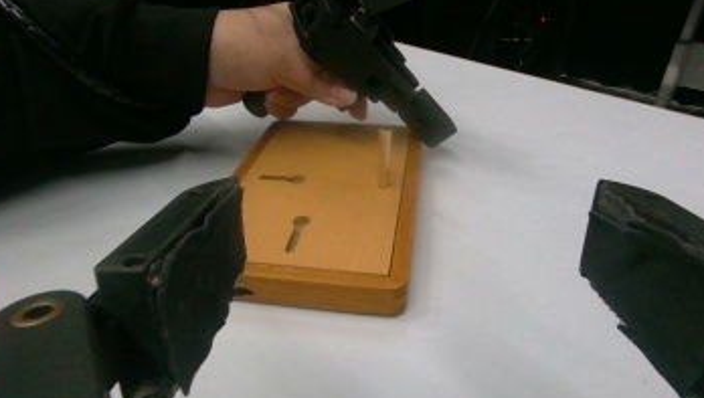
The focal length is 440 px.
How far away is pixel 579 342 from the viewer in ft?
0.655

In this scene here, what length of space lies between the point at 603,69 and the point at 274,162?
5.454 feet

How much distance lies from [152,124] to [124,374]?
273 mm

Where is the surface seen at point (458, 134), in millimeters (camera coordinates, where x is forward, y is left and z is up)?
(373, -92, 56)

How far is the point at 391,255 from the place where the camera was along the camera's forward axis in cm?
22.2

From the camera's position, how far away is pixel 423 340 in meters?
0.205

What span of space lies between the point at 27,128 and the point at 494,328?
29.8cm

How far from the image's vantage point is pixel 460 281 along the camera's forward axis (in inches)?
9.20

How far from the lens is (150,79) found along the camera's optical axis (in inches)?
11.24

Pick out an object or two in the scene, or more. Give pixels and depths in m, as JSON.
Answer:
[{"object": "board", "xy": [330, 209], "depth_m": 0.256}, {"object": "thin wooden peg", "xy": [385, 156], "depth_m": 0.271}]

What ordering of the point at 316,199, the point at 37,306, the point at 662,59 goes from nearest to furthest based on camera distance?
the point at 37,306
the point at 316,199
the point at 662,59

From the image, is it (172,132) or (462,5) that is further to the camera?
(462,5)

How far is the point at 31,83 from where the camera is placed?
0.267 meters

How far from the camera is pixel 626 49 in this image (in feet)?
4.897

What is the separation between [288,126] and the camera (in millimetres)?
350

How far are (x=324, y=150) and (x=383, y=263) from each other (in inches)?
4.86

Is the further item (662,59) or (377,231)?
(662,59)

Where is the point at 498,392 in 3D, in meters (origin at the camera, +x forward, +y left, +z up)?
(0.182, -0.061, -0.080)
